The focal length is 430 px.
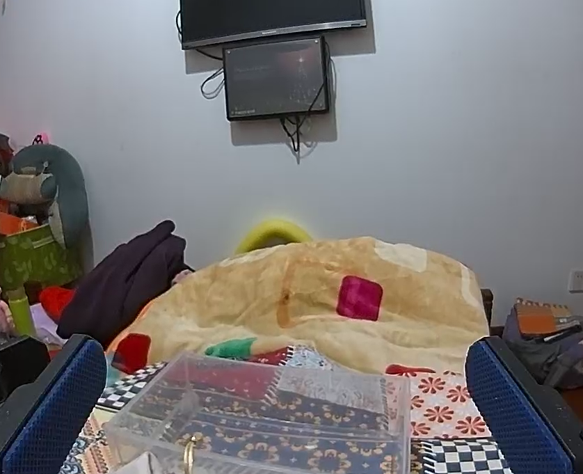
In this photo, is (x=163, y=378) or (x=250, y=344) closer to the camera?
(x=163, y=378)

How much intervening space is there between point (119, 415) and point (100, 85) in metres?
1.765

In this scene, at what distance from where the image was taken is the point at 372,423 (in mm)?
434

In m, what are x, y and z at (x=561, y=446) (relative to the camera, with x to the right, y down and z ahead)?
(0.054, 0.042, 0.066)

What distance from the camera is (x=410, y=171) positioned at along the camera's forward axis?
5.140 ft

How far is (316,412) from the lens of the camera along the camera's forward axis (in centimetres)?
44.9

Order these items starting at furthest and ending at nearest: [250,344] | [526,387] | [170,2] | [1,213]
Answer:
[170,2]
[1,213]
[250,344]
[526,387]

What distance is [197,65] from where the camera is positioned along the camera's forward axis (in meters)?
1.620

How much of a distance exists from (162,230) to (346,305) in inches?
24.77

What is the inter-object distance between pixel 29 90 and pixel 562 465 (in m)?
2.355

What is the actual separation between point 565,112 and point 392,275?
1147 millimetres

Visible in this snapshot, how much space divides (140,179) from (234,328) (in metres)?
1.179

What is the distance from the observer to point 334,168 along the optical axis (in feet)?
5.319

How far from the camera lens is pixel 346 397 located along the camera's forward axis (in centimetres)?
43.7

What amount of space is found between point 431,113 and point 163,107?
107.9cm

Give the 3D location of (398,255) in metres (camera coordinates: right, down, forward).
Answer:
(0.230, 0.039, 0.904)

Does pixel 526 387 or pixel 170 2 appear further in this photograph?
pixel 170 2

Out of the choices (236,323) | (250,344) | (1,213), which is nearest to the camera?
(250,344)

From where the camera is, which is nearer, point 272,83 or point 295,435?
point 295,435

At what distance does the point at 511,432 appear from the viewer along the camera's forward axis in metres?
0.083

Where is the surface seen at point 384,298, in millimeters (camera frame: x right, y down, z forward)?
(183, 122, 831)

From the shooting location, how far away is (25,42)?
1.748 metres

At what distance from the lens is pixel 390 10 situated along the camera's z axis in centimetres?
142.6
